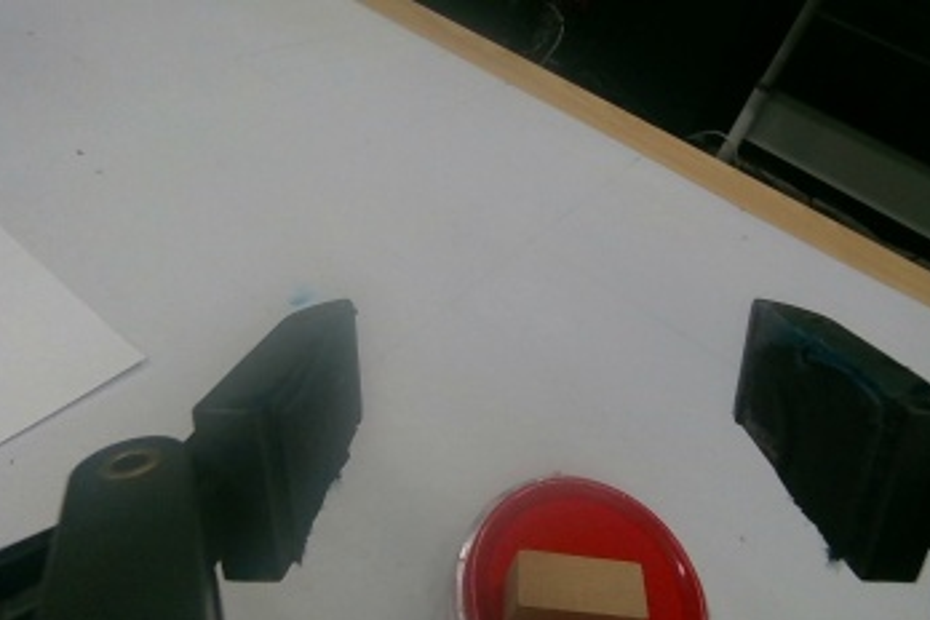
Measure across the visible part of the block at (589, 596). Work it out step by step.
Real size ≈ 3.7 cm
Endpoints: (507, 591), (646, 600)
Apparent size = √((646 − 507)² + (600 − 591)²) = 139 px
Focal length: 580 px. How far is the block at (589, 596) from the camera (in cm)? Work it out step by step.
Depth = focal length × real size ÷ apparent size = 580 × 3.7 ÷ 139 = 15.4 cm
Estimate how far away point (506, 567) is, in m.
0.173
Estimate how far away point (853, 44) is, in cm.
129.4
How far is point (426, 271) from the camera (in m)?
0.278
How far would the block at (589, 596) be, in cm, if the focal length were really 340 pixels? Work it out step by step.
Depth = focal length × real size ÷ apparent size = 340 × 3.7 ÷ 139 = 9.1 cm
